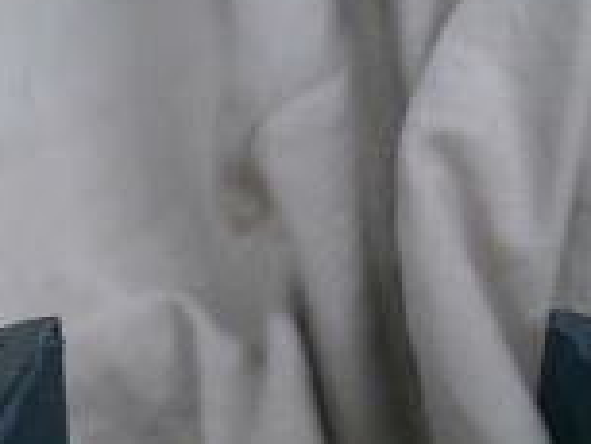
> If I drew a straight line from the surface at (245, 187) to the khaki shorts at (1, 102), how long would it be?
2.1 inches
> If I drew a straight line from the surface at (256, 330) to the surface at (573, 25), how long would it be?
3.3 inches
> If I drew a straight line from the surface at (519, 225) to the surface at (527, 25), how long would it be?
1.9 inches
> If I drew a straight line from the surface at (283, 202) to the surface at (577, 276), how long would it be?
2.0 inches
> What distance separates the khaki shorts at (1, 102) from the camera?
6.4 inches
